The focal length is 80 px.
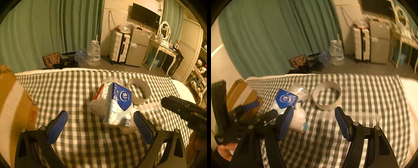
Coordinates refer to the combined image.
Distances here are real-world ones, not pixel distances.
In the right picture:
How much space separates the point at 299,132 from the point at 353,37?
148.7 centimetres

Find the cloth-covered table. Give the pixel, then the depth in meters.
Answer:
[372, 93], 0.185 meters

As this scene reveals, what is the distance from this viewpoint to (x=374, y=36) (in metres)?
0.781

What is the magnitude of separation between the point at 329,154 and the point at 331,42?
1.349m

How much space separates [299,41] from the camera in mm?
1587

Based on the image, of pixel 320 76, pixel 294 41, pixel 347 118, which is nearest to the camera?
pixel 347 118

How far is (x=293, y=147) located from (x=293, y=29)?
1871 millimetres

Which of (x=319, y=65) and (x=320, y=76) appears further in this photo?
(x=319, y=65)

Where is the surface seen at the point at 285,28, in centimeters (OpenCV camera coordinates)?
(-56.4, -111.2, 115.3)

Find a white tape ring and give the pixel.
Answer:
(327, 95)

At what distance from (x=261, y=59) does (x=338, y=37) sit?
1502 millimetres

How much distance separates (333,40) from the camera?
1.121 metres

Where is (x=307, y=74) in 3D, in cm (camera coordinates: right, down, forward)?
(-3.1, -5.1, 33.7)

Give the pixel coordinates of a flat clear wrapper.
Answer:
(325, 115)

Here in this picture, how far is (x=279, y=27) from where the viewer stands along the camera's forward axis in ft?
3.388

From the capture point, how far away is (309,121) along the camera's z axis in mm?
194

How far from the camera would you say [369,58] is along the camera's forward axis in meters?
1.128

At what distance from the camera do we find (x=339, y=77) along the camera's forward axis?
10.25 inches

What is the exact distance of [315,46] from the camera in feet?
5.867

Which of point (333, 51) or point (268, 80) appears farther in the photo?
point (333, 51)

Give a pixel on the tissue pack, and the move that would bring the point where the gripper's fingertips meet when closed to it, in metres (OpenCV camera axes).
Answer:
(286, 99), offset (-0.070, -0.005, 0.053)
